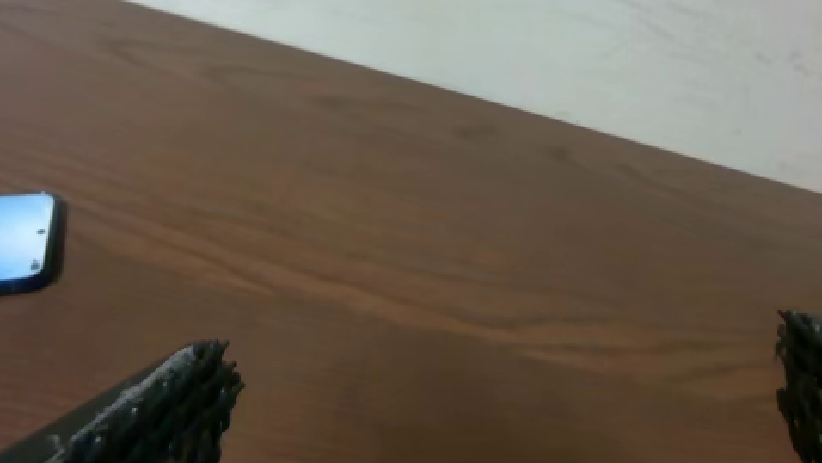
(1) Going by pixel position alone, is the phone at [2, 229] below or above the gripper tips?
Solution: Above.
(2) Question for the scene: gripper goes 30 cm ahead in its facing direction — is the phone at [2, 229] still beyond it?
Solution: No.
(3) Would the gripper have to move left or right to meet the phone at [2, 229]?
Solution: Left.
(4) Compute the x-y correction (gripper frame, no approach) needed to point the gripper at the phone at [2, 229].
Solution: Left 24.9 cm; down 7.1 cm.
